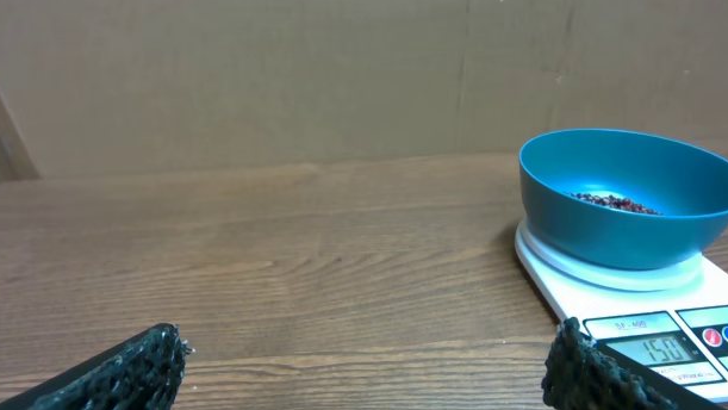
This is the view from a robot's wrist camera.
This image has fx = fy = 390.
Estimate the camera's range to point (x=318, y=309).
34.1 centimeters
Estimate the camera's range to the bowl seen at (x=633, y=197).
38.0 centimeters
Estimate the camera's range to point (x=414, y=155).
62.1 centimeters
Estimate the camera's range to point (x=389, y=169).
57.8 centimeters
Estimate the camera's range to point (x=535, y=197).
31.8 centimeters
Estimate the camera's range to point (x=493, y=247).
40.1 centimeters
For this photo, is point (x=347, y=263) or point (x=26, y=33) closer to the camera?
Point (x=347, y=263)
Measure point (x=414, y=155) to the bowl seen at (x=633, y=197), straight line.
31.5 centimeters
